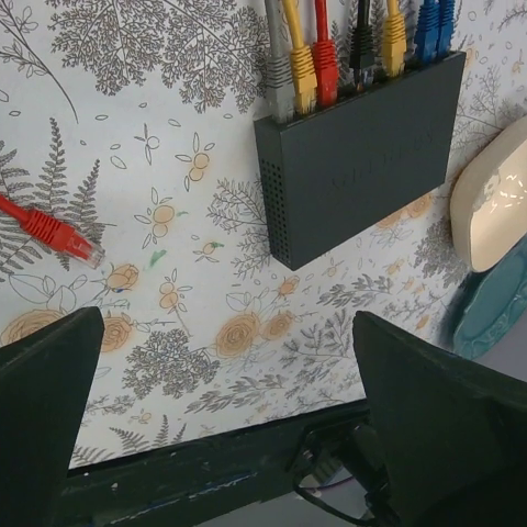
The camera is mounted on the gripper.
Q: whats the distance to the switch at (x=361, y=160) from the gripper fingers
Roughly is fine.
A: 177 mm
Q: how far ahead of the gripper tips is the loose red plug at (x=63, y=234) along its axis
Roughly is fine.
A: 63 mm
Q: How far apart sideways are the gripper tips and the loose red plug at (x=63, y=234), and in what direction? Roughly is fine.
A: Left: 80 mm
